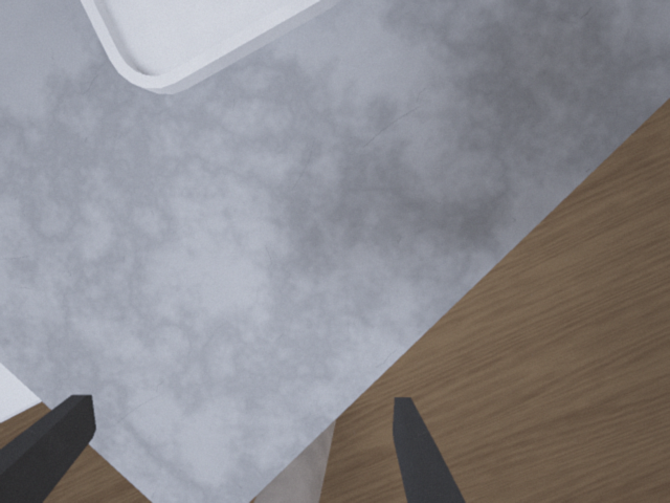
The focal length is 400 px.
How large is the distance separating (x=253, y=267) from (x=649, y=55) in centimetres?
21.9

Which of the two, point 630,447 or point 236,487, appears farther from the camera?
point 630,447

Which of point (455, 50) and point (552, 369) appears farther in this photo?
point (552, 369)

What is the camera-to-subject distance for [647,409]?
0.959m

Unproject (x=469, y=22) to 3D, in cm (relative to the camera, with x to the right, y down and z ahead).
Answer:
(6.5, -11.0, 19.4)

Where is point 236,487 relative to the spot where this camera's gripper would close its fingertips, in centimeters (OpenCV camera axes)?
(-3.8, 10.3, 14.3)

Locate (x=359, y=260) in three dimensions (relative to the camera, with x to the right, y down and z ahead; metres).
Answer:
(0.013, 0.005, 0.216)

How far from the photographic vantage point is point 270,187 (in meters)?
0.216

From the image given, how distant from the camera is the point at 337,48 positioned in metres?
0.203

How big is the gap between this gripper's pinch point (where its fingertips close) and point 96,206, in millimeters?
184

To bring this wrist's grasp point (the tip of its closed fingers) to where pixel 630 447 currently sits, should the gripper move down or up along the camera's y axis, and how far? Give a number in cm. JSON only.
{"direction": "down", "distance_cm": 43.6}

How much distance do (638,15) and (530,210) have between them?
0.323 feet

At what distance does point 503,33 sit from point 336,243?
0.130 metres

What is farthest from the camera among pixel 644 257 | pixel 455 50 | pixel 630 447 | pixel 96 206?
pixel 630 447

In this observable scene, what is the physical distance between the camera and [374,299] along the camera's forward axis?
0.716 ft

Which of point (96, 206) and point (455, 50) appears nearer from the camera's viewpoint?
point (455, 50)

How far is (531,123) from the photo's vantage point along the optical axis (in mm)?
197

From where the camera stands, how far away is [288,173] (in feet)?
0.703

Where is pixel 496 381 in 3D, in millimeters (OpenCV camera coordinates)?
(399, 321, 993)

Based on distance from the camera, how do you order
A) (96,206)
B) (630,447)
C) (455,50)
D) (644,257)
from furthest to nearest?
(630,447), (644,257), (96,206), (455,50)

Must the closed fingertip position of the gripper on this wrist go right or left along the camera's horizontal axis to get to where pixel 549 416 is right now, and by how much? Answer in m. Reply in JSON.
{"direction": "right", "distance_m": 0.549}

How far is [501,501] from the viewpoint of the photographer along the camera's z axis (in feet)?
3.393

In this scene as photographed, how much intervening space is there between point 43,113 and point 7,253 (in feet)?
0.281

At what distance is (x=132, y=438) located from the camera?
0.248 metres

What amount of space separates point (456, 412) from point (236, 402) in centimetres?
91.7

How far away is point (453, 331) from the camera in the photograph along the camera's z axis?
3.241 ft

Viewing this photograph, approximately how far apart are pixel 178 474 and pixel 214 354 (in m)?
0.083
